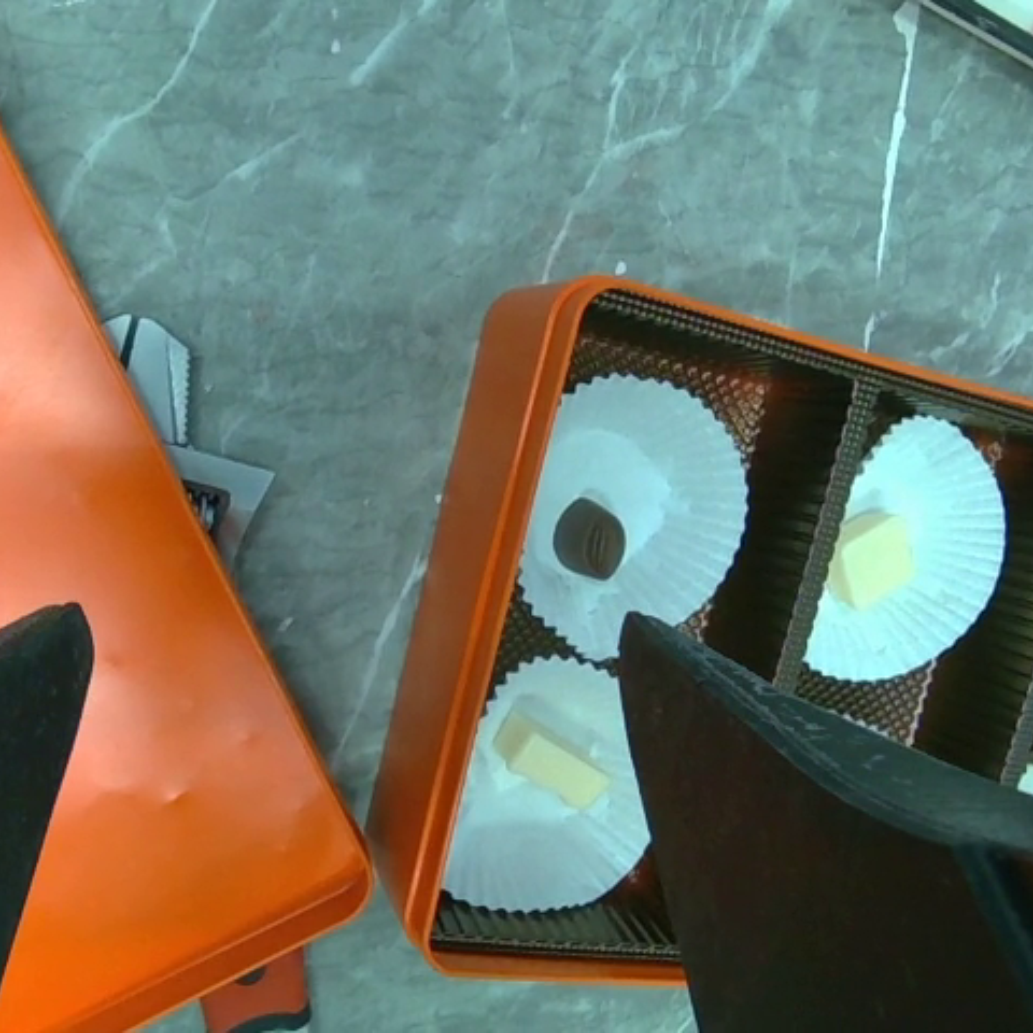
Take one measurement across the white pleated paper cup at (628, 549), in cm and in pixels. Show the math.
Physical size ≈ 8.9 cm
Edges: (598, 660), (673, 388)
Size in pixels = √((673 - 598)² + (660 - 388)²) = 282 px
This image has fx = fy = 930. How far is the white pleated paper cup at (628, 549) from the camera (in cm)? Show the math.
Distance from the camera = focal length × physical size / size in pixels = 930 × 8.9 / 282 = 29.4 cm
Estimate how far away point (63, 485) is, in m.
0.259
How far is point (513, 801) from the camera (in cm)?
30.3
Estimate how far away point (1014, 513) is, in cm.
33.2
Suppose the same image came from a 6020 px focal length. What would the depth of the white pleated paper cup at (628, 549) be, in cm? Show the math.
Distance from the camera = focal length × physical size / size in pixels = 6020 × 8.9 / 282 = 190.0 cm
